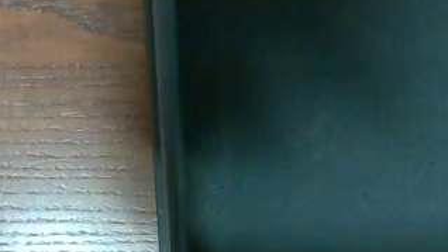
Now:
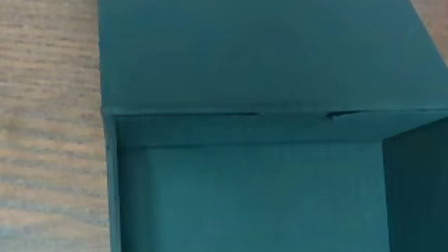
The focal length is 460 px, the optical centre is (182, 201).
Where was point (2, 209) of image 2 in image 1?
out of view
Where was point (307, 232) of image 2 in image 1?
out of view
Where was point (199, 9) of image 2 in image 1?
out of view
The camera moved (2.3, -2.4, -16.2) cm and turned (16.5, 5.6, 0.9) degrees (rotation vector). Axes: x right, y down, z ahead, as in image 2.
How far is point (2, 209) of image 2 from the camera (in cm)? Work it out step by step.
Match in image 1: out of view, so can't triangulate
Depth by eye ≈ 29.4 cm
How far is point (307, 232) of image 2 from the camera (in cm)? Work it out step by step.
Match in image 1: out of view, so can't triangulate
Depth by eye ≈ 32.0 cm
